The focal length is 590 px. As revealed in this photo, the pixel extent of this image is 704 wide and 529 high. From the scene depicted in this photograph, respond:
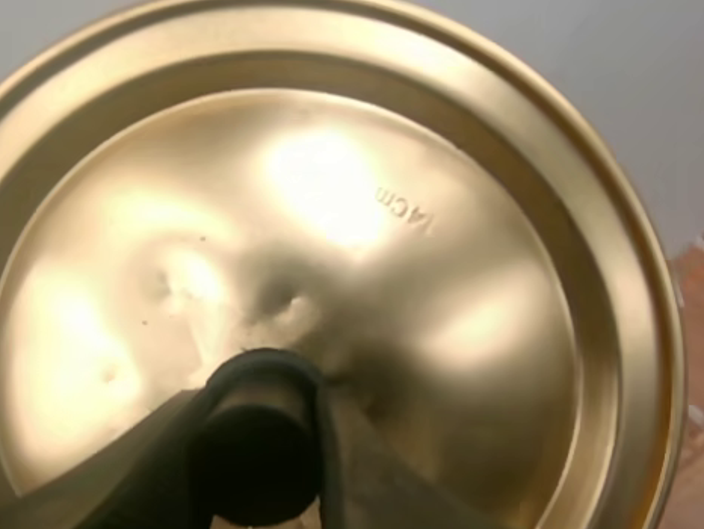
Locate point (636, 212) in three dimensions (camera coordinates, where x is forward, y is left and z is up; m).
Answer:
(0.122, -0.058, 0.011)

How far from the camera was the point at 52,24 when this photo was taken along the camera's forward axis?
22.6cm

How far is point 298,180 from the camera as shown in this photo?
0.132 metres

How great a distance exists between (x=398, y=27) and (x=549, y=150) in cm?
4.0

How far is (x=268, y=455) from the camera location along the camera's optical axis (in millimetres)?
104

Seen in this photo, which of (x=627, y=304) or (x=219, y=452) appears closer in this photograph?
(x=219, y=452)

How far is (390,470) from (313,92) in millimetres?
83

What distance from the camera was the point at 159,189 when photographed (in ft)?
0.433

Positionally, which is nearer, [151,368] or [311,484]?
[311,484]

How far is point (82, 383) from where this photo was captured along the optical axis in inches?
5.33

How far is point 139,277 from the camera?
133mm

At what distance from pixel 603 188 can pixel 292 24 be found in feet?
0.238

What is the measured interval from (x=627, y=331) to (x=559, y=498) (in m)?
0.044

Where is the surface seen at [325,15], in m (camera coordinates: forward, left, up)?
(0.121, 0.005, 0.051)

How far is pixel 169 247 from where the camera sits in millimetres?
133

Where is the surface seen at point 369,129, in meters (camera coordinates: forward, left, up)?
(0.131, -0.004, 0.030)

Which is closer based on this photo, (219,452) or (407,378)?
(219,452)

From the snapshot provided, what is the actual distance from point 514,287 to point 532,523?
5.8 centimetres

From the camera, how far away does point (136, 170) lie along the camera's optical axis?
13.2 centimetres

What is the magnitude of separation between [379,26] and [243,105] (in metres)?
0.034

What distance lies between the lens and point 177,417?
105 millimetres
